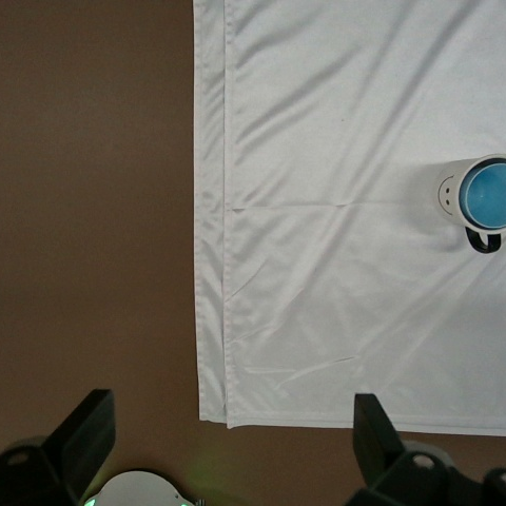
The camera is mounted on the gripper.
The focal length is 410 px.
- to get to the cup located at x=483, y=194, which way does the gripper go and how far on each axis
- Right: 27.6 cm; up: 10.9 cm; forward: 33.2 cm.
